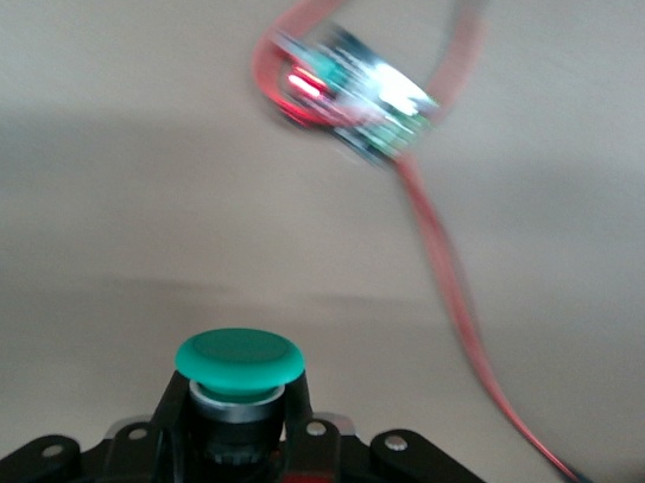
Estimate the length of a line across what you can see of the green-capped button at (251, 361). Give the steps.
Actual span ≈ 3.6 cm
Opposite edges: (175, 361), (304, 361)
Span in pixels = 304 - 175 = 129 px
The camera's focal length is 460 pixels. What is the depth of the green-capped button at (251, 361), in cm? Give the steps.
Depth = focal length · actual span / span in pixels = 460 · 3.6 / 129 = 12.8 cm
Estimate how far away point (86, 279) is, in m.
0.213
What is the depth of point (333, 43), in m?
0.190
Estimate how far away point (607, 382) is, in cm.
22.8
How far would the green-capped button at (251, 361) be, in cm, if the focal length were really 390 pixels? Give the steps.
Depth = focal length · actual span / span in pixels = 390 · 3.6 / 129 = 10.9 cm
